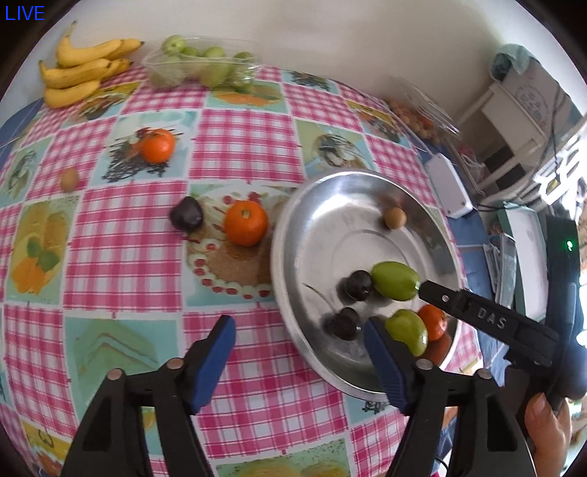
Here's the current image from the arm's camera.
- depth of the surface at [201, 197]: 19.0 cm
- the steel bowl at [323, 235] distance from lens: 21.7 cm
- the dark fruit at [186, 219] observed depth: 15.9 cm
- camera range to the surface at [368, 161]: 28.9 cm
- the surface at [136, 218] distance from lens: 16.2 cm
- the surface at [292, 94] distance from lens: 30.0 cm
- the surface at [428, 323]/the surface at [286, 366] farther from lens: the surface at [428, 323]
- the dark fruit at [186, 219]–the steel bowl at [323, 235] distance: 12.6 cm
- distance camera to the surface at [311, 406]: 15.7 cm
